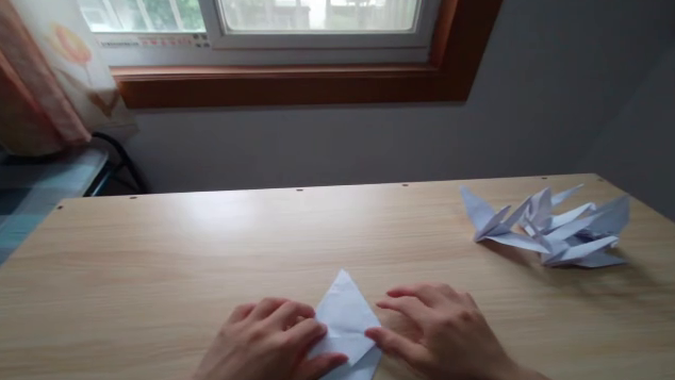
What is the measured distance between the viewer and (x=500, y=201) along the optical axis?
0.609 meters

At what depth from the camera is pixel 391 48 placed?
102.9 centimetres

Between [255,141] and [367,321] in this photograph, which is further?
[255,141]

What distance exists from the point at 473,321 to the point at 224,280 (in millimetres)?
263

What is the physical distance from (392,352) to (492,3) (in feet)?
3.389

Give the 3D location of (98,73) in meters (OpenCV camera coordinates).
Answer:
(-0.550, -0.347, 0.855)

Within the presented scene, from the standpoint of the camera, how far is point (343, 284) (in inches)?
14.20

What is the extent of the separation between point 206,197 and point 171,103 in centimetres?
57.3

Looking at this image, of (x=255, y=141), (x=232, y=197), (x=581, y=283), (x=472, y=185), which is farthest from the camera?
(x=255, y=141)

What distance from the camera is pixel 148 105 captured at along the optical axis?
95.0 centimetres

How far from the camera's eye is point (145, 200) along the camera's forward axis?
0.519 m

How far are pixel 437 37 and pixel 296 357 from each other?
3.520 ft

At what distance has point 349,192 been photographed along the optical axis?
0.557 meters

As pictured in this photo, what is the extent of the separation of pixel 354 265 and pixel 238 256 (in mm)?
143

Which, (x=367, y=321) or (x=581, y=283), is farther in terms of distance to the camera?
(x=581, y=283)

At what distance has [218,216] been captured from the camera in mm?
481

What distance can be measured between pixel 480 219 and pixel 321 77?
2.224 feet

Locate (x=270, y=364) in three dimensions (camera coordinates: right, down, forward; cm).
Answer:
(-5.1, 17.6, 23.2)

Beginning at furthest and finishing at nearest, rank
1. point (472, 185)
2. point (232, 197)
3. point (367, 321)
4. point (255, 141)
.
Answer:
point (255, 141), point (472, 185), point (232, 197), point (367, 321)

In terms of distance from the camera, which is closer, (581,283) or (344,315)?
(344,315)

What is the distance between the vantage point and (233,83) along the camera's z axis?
0.920 meters

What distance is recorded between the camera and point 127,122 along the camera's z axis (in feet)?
3.130

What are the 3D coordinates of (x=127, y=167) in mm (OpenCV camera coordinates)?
(-605, -80, 1006)
